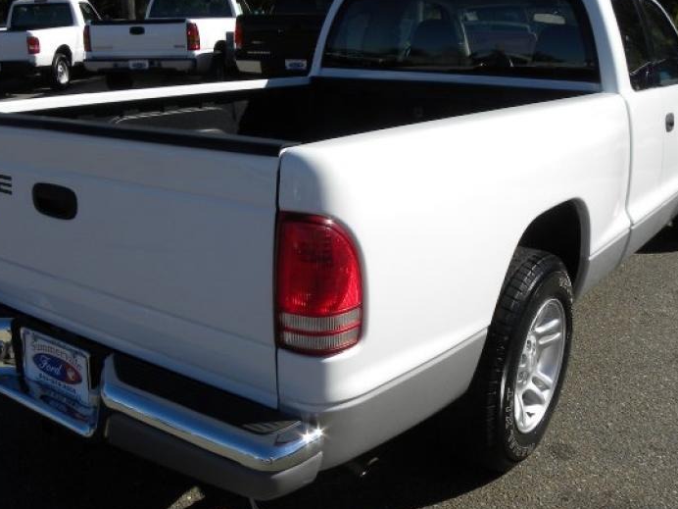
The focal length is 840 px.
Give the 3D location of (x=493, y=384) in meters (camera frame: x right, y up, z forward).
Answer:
(0.51, -0.44, 2.85)

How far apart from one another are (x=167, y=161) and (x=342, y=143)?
0.49 meters

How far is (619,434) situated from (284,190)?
85.3 inches

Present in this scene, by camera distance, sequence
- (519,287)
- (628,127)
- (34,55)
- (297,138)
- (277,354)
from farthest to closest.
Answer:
(34,55) > (297,138) > (628,127) > (519,287) > (277,354)

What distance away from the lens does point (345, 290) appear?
7.01ft

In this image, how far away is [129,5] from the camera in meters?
20.9

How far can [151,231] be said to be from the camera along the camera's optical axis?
92.5 inches

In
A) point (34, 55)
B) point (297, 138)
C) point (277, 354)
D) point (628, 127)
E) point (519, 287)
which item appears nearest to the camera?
point (277, 354)

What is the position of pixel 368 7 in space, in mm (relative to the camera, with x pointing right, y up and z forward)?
(163, 1370, 4685)

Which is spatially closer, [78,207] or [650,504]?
[78,207]

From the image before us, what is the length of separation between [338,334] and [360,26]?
301 cm

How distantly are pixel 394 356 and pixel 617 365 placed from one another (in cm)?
227

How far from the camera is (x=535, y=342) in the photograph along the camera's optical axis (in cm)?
319

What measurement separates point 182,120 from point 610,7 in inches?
82.1

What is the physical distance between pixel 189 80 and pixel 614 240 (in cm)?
1187

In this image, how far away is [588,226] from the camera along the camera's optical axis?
136 inches

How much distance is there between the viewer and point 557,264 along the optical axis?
10.1 ft

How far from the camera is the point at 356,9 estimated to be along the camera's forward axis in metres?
4.74

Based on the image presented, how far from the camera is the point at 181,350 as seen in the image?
2394mm

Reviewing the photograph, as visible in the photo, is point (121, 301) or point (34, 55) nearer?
point (121, 301)

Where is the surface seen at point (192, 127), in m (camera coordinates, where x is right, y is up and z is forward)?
(-0.73, 0.64, 4.16)

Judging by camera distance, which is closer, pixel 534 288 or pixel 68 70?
pixel 534 288

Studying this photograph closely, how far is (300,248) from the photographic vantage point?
209 cm
